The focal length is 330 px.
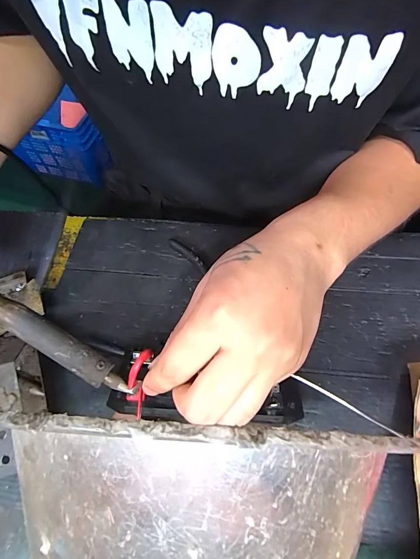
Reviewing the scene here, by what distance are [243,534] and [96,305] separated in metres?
0.249

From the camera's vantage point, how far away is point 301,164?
11.95 inches

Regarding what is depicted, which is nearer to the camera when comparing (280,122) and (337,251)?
(337,251)

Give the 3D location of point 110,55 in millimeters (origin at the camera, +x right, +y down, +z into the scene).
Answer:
(-75, -170, 242)

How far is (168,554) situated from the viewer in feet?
0.327

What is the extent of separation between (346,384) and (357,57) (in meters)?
0.238

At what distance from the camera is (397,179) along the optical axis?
259 mm

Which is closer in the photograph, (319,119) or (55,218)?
(319,119)

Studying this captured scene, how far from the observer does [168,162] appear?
13.72 inches

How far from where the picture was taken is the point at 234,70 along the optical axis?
224mm

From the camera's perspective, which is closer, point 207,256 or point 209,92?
point 209,92

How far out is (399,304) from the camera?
29.9cm

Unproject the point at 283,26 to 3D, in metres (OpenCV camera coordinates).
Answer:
(0.044, -0.151, 0.188)

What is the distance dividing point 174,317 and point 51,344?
11.0 cm

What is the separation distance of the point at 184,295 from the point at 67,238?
150mm

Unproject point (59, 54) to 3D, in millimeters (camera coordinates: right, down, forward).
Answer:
(-122, -183, 261)

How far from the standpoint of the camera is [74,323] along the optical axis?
1.004 feet

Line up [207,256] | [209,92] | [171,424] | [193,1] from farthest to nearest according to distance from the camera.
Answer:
[207,256] > [209,92] > [193,1] > [171,424]

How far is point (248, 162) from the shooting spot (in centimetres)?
31.7

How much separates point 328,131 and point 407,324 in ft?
0.601

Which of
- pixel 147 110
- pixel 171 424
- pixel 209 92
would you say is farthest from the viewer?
pixel 147 110

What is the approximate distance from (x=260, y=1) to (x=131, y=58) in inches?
4.16

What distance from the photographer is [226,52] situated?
214mm
